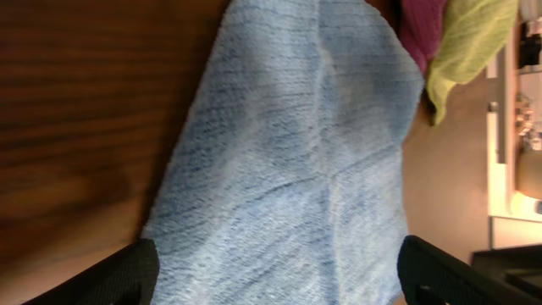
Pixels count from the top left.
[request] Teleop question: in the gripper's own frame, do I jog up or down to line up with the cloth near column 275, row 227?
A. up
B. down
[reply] B
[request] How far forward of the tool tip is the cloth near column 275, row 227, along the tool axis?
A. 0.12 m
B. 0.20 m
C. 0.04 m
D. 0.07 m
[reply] D
